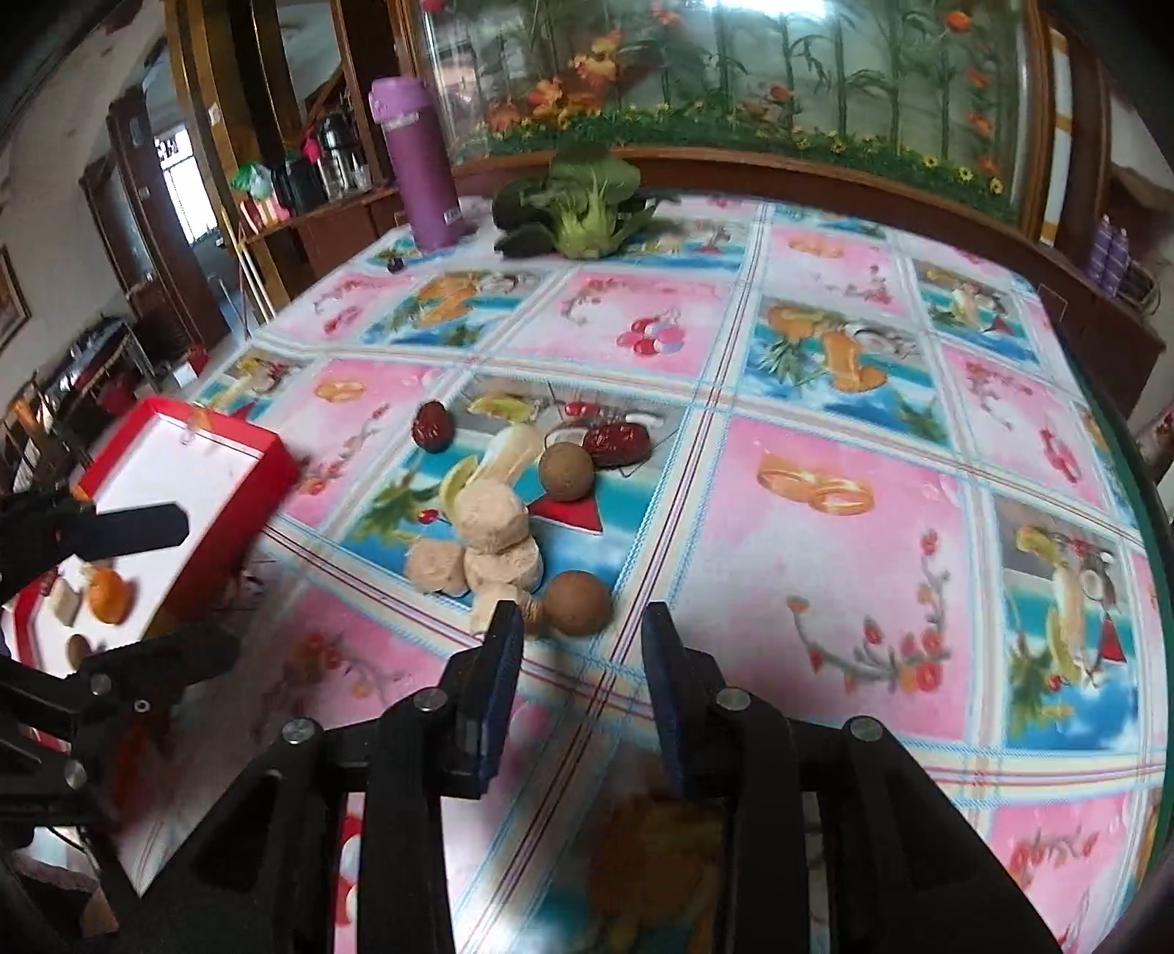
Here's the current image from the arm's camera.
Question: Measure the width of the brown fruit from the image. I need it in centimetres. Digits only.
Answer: 2.3

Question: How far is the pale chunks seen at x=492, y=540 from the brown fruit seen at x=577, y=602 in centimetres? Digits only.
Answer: 3.4

